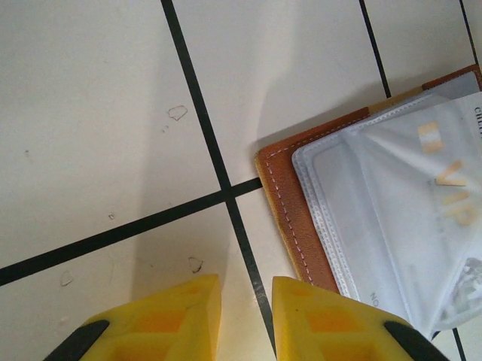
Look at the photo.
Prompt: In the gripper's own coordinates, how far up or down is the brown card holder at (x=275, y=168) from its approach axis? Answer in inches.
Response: 1.2in up.

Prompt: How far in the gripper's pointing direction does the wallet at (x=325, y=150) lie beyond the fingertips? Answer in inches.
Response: Approx. 1.3in.

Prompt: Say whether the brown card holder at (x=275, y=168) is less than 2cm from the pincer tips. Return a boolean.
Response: False

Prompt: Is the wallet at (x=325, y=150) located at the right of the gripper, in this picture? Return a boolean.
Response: True

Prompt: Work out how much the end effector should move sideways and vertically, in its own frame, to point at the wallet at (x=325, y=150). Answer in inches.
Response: 1.2in right; 1.4in up.

